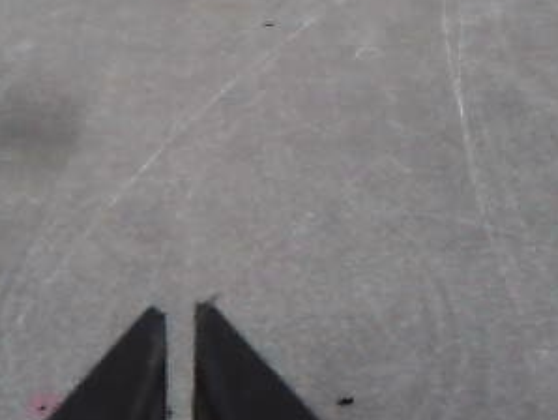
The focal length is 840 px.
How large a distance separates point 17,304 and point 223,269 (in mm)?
73

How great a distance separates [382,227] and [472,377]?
2.79 inches

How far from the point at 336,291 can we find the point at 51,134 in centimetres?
14.7

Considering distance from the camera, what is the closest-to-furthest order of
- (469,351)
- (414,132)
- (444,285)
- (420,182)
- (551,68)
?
(469,351) < (444,285) < (420,182) < (414,132) < (551,68)

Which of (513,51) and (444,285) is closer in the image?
(444,285)

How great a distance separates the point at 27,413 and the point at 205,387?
0.547 feet

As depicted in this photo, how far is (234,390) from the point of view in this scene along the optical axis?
0.096 meters

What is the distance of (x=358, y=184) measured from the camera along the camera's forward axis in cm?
34.4

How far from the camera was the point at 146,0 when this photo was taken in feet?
1.535

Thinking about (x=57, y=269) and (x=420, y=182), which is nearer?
(x=57, y=269)

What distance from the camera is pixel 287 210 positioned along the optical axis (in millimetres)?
329

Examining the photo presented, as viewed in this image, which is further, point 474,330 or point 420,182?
point 420,182

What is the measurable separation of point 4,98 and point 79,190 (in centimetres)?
8.1

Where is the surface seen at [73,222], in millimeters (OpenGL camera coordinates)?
(-78, -5, -316)

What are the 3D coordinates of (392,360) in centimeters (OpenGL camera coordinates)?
(3.5, -4.7, -27.6)

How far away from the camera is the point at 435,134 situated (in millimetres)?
377

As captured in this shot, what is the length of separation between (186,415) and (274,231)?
8.7 cm

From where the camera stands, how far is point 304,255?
0.311m

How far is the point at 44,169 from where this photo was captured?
340 millimetres

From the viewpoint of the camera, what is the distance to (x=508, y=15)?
1.544ft

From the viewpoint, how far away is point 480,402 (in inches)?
10.48

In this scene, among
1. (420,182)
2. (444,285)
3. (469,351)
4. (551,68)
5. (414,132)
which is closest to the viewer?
(469,351)

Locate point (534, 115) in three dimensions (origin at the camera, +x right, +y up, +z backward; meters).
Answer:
(0.113, 0.043, -0.392)
